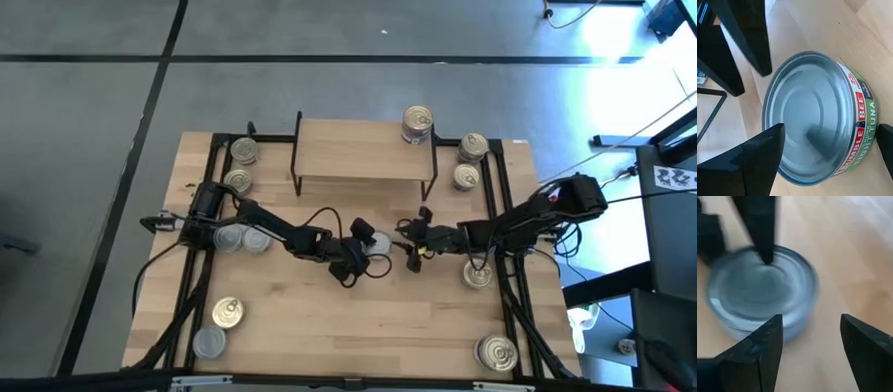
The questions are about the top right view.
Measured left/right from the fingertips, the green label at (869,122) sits 1.8 centimeters right.
